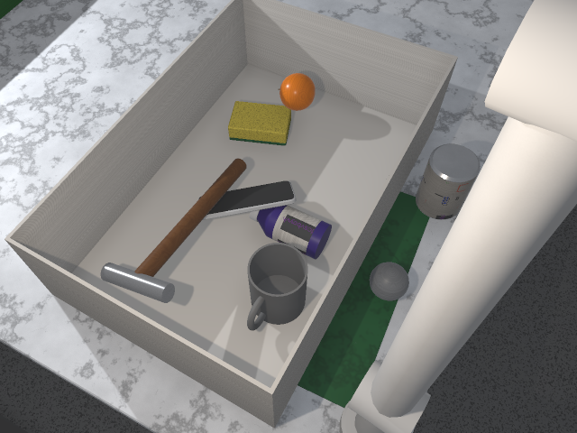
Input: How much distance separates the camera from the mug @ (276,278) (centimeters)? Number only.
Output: 81.7
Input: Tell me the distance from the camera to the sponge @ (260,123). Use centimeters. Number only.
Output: 95.3
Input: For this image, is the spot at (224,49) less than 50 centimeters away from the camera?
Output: no
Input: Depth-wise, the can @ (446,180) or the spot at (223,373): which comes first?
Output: spot at (223,373)
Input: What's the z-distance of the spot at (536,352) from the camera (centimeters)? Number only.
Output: 161.2
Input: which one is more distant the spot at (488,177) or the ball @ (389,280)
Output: ball @ (389,280)
